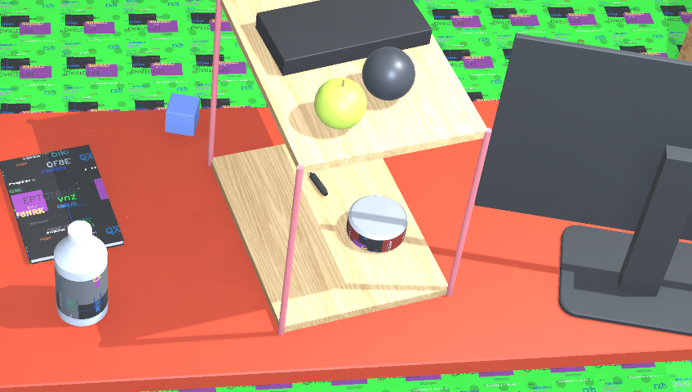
**Tell me which of pixel (343, 145) and the can @ (376, 224) is more distant from the lens.**
the can @ (376, 224)

**Please determine how far apart the plug @ (318, 184) and the can @ (376, 224) are.**
0.13 m

**Please tell me whether the bottle @ (81, 276) or the cube @ (182, 114) is farther from the camera.**
the cube

**Measure the straight-line distance from the bottle @ (81, 276) to the cube @ (182, 114).**
0.39 m

**Camera-to-plug @ (318, 184) range?**
2.25 m

**How far away does pixel (232, 168) sit from the point where this was shot?**
2.26 m

**Between pixel (368, 8) and pixel (514, 305), how far is it?**
0.47 m

**In this picture, how far from the camera is pixel (225, 345)?**
2.06 m

